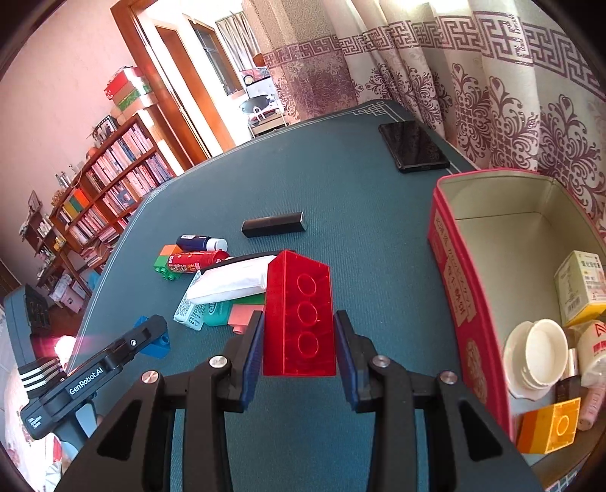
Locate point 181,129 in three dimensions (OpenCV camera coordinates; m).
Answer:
(-0.757, -0.841, 1.201)

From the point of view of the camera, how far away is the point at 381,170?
290mm

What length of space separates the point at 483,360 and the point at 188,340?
263mm

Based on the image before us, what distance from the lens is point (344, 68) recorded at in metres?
0.428

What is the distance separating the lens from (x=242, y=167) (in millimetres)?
450

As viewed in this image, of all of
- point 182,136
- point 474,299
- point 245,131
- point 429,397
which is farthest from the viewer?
point 245,131

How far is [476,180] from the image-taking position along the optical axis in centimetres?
15.6

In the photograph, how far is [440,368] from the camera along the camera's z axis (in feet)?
0.430

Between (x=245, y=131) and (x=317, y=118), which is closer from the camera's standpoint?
(x=317, y=118)

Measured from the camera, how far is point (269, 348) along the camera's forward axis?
0.103 metres

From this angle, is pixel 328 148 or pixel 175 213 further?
pixel 175 213

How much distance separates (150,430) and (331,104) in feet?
2.129

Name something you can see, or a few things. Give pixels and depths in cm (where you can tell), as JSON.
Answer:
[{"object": "black stick", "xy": [272, 225], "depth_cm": 26.7}, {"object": "orange brick", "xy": [549, 428]}, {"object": "open red tin", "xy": [454, 287], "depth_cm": 13.9}, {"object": "long red brick", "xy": [299, 310], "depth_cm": 10.8}]

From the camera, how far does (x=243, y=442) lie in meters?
0.141

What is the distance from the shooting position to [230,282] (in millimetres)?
175

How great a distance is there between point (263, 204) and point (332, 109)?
38.1 cm

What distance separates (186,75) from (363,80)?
2.113 metres

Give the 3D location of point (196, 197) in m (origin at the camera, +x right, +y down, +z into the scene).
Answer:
(-0.212, -0.127, 0.441)
